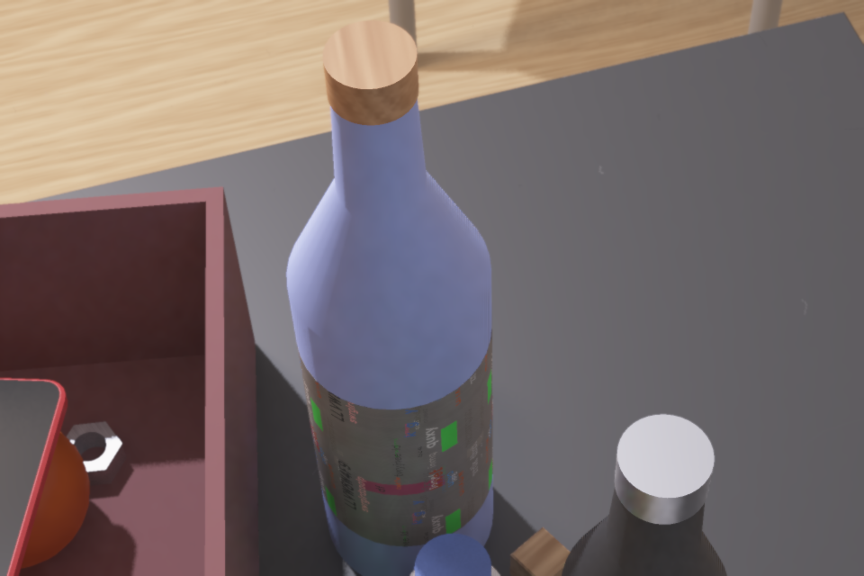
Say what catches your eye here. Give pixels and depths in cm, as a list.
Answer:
- nut [103,439]: 79.8 cm

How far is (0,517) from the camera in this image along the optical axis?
694 mm

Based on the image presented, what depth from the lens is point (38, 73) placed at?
190.4 cm

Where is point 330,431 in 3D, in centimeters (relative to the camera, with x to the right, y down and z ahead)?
(-4.0, 5.7, 67.3)

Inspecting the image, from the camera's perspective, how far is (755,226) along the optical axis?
0.875 m

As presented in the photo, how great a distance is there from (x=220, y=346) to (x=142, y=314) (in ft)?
0.395

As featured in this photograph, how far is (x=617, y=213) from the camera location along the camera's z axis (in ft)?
2.896

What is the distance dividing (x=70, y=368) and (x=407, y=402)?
25.7 centimetres

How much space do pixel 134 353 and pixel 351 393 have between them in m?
0.223

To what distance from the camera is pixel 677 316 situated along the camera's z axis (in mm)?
844

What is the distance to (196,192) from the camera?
0.744 m

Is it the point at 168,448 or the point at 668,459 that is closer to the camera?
the point at 668,459

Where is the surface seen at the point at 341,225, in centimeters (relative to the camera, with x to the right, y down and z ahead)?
(-3.1, -2.2, 59.1)

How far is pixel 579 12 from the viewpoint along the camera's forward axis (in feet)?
6.341

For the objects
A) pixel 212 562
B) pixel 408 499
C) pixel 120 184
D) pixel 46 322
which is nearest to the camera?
pixel 212 562

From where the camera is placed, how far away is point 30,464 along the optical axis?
2.336ft

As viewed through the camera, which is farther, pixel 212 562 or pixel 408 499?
pixel 408 499

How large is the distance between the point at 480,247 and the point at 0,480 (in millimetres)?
232
